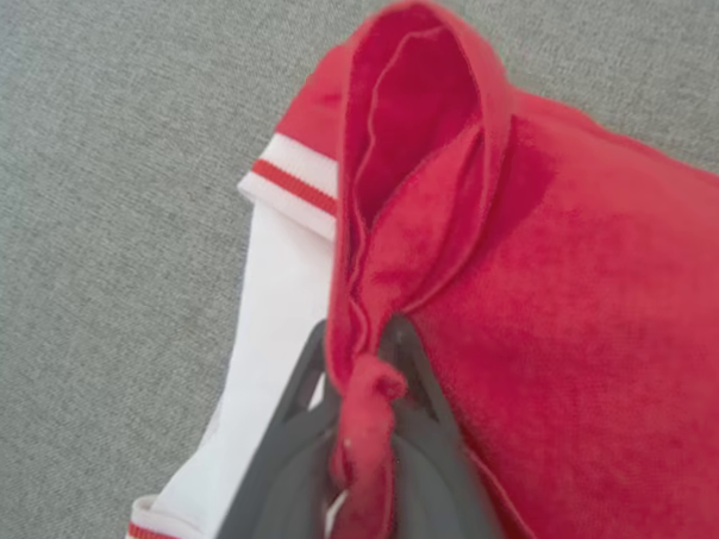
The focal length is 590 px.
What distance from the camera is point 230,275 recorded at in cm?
16.1

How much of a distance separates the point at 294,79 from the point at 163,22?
0.057 m

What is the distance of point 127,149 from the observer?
18.5 centimetres

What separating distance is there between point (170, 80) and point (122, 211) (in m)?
0.044

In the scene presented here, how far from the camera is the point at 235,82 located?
0.181 metres

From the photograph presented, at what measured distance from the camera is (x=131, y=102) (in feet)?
0.626

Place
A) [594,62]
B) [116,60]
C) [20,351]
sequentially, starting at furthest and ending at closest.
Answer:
[116,60], [20,351], [594,62]

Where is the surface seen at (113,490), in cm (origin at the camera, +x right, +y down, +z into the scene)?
(-6.7, 6.0, 15.5)

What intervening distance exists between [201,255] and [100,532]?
0.081 meters

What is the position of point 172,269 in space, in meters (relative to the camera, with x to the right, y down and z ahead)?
(-0.053, 0.000, 0.168)

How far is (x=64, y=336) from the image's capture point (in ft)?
0.568

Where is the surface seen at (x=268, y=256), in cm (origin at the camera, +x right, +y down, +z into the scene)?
(-2.1, -0.3, 13.6)

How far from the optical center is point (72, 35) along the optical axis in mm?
209

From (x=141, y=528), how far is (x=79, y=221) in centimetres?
9.6

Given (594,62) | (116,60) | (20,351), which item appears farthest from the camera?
(116,60)

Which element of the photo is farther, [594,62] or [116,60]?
[116,60]

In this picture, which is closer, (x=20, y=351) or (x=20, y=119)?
(x=20, y=351)

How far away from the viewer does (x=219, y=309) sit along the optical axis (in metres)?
0.159

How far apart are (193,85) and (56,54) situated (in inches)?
2.39

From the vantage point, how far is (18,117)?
20.5 cm

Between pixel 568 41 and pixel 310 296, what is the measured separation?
9.6cm

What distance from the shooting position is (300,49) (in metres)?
0.177
